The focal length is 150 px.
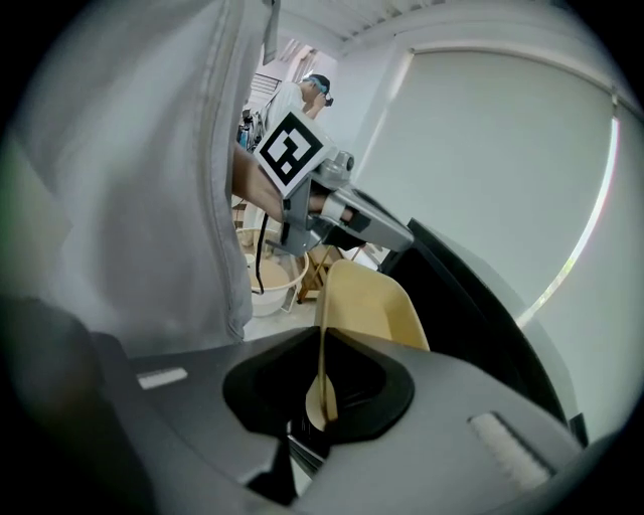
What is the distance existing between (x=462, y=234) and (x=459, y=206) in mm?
178

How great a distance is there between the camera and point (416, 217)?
1.004 meters

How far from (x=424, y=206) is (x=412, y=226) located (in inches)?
37.71

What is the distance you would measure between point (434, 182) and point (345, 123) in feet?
3.058

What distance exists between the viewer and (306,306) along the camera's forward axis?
1138 millimetres

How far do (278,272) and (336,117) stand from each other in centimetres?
143.6

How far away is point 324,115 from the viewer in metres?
1.064

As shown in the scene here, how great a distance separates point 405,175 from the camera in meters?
1.041

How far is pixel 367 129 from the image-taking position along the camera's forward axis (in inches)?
45.52

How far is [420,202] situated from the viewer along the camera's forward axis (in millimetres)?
966

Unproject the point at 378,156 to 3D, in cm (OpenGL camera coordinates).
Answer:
(51.5, 90.6, -122.8)

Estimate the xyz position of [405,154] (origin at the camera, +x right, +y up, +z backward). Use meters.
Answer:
(0.657, 0.801, -1.012)

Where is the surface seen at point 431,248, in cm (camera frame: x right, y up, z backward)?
(15.2, 0.7, -18.8)

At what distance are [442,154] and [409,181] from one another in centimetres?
31.6

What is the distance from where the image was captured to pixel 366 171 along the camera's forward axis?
4.490 ft

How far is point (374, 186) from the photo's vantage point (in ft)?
4.285

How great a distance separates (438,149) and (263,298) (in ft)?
4.985

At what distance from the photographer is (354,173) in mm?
1429
